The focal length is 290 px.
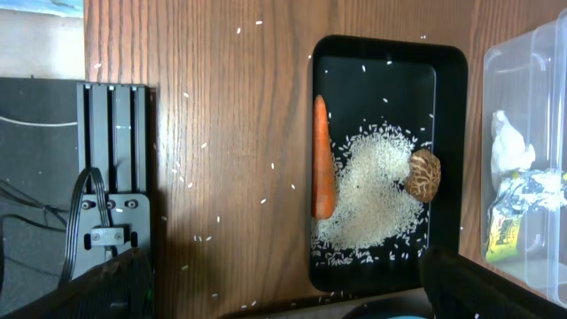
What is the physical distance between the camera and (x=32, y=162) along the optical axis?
12.06 inches

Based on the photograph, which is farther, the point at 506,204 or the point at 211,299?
the point at 506,204

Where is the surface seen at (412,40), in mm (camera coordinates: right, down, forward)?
(155, -147, 350)

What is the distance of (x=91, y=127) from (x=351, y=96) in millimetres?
270

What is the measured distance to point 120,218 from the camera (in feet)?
0.878

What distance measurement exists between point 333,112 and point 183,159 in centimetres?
17.4

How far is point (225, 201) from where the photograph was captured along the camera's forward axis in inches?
12.47

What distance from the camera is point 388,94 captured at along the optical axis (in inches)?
13.60

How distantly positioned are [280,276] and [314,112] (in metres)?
0.194

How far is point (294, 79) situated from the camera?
32.2cm

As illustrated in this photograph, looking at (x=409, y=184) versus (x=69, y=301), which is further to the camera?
(x=409, y=184)

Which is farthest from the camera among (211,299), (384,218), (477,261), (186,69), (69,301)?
(477,261)

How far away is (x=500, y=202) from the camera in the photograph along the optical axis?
0.376 meters

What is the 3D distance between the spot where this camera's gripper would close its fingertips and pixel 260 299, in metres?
0.272

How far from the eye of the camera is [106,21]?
0.910ft

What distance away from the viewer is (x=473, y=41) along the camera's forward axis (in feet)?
1.214

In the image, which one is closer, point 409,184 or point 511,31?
point 409,184

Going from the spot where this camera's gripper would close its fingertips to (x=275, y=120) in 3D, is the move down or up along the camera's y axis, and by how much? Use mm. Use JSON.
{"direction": "up", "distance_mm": 79}

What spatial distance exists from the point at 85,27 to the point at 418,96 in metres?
0.370

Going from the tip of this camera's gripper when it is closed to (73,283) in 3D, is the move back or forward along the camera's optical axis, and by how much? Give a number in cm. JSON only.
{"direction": "back", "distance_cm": 2.7}

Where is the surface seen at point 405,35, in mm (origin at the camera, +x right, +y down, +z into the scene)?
(145, -153, 348)

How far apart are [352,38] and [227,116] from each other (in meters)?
0.155

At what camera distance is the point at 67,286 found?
6.6 cm

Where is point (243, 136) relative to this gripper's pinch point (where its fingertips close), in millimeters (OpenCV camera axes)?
(-46, -60, 220)

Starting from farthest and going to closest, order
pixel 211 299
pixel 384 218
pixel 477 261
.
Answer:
pixel 477 261
pixel 384 218
pixel 211 299

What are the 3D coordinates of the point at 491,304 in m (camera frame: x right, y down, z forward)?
(0.046, 0.033, 0.064)
